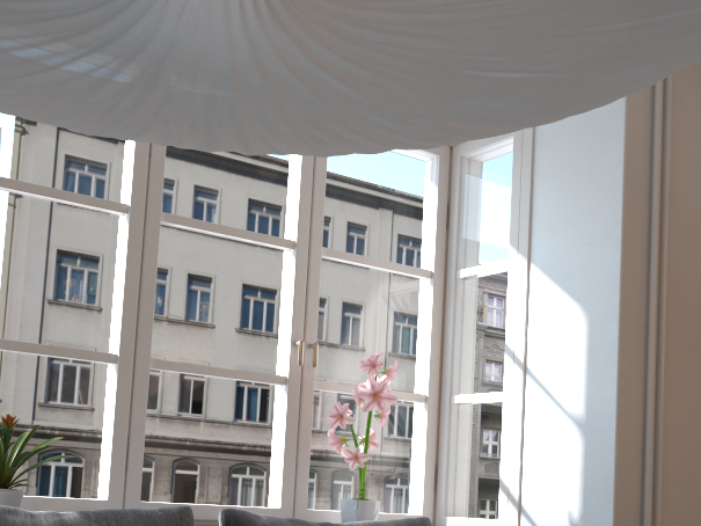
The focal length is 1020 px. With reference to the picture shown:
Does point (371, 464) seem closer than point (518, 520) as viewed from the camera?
No

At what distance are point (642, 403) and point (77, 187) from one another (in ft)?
173

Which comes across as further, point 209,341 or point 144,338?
point 209,341

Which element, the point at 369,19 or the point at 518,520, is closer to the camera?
the point at 369,19

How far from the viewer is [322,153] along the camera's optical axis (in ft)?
5.37

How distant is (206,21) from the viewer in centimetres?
128

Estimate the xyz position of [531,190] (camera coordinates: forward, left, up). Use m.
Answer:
(4.09, -0.71, 0.28)

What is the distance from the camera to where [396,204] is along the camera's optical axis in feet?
182

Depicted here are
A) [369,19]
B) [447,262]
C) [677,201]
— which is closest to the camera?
[369,19]

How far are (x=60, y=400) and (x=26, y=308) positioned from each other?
504 centimetres

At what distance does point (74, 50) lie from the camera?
4.18 feet

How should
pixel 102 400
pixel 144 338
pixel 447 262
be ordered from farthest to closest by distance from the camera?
1. pixel 102 400
2. pixel 447 262
3. pixel 144 338

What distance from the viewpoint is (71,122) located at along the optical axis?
5.13 feet

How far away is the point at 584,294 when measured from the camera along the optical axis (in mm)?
3758

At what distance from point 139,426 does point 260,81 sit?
238 centimetres

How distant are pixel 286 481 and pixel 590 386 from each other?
1.17 m

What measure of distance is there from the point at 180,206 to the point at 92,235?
4797 millimetres

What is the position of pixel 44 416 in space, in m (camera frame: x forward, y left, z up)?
(51.38, 15.59, -7.78)

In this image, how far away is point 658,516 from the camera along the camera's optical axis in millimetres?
3525

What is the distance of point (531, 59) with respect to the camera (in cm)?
123

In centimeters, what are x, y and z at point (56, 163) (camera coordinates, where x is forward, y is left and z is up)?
(5385, 1523, 506)

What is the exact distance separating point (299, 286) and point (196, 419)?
4944cm

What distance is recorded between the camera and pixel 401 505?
51.5 metres
